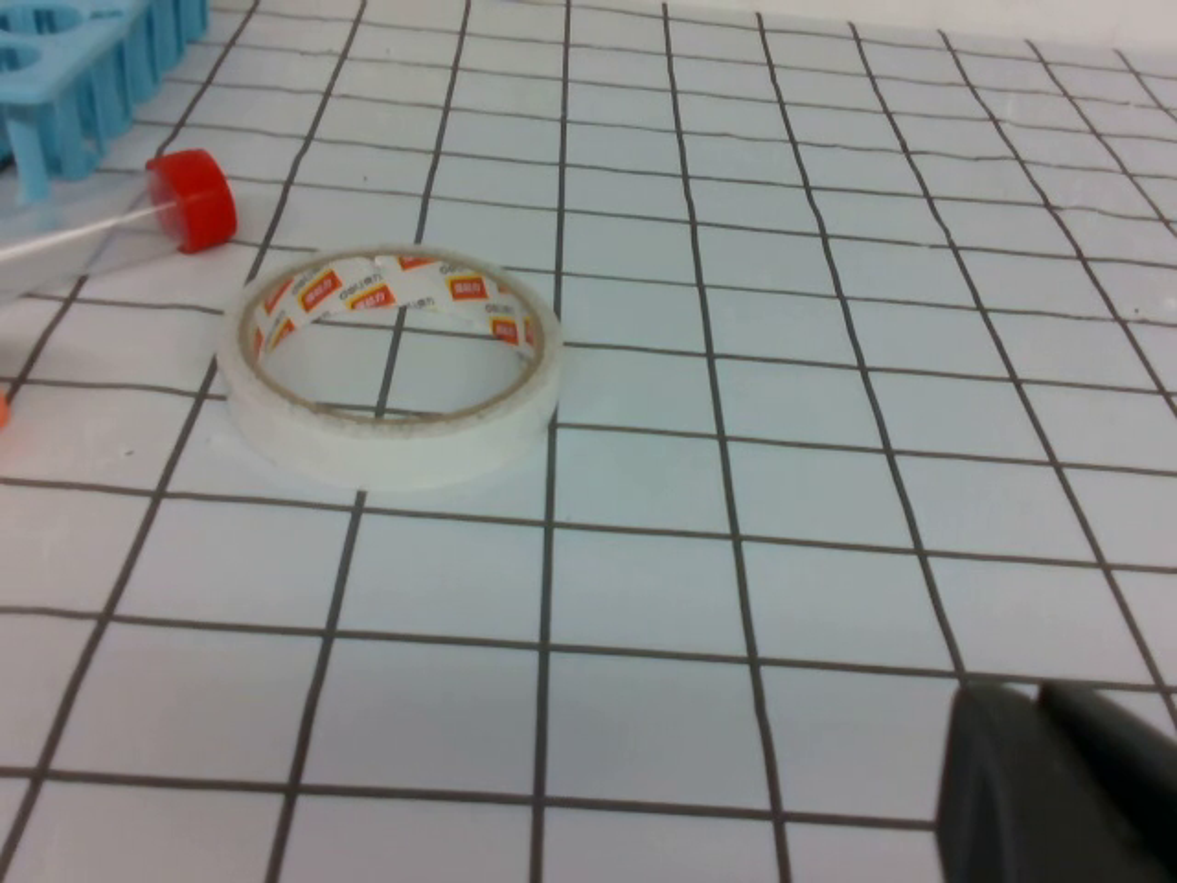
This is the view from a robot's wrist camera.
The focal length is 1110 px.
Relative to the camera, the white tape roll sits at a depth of 28 cm.
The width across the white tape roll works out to 9 cm.
